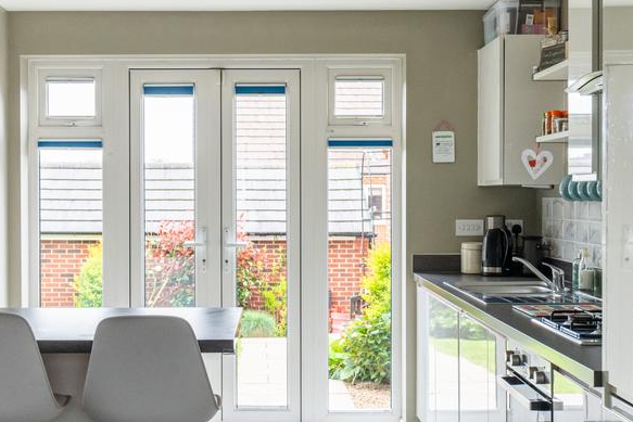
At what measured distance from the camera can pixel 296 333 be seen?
5.28 meters

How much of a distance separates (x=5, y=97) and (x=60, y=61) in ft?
1.26

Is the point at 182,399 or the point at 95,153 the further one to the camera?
the point at 95,153

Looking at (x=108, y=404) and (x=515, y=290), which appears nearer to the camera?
(x=108, y=404)

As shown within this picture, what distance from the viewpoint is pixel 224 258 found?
5.24 meters

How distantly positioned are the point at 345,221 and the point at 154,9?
1631 millimetres

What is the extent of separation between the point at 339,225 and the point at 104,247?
4.49ft

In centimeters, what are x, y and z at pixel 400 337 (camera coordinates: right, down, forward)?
(48, 74, 528)

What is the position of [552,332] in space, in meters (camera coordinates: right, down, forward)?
(0.75, 0.39, 2.94)

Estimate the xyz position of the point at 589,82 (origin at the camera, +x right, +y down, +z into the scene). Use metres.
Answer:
(0.92, -0.44, 3.14)

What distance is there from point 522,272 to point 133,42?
251cm

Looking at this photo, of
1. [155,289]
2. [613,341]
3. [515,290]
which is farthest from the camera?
[155,289]

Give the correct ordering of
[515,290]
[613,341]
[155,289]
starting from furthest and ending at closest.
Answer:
[155,289], [515,290], [613,341]

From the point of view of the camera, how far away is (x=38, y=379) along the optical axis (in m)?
2.55

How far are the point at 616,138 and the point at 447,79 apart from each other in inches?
115

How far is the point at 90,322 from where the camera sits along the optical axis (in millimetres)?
3015

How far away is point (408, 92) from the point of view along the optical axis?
16.8 feet

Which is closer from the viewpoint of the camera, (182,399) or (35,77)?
(182,399)

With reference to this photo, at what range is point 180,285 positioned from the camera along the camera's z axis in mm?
5228

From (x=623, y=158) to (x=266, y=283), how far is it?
328 centimetres

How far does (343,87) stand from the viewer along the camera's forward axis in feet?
17.3

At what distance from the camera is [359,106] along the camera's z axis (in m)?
5.28

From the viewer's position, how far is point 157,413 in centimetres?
254
